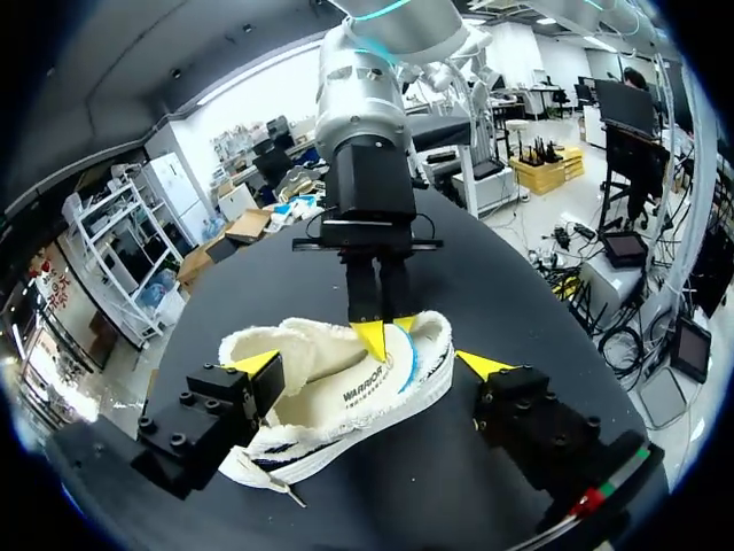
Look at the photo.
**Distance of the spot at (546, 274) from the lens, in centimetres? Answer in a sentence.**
From the viewpoint of this photo, the spot at (546, 274) is 105.8 cm away.

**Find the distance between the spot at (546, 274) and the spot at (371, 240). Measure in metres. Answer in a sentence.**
A straight line from the spot at (546, 274) to the spot at (371, 240) would be 1.297 m long.

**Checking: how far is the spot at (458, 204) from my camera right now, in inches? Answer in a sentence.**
The range from the camera to the spot at (458, 204) is 66.4 in.

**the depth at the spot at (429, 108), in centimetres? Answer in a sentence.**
In camera coordinates, the spot at (429, 108) has a depth of 336.5 cm.

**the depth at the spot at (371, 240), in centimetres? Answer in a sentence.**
From the lens, the spot at (371, 240) is about 18.5 cm away.

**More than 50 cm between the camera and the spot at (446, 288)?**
nope

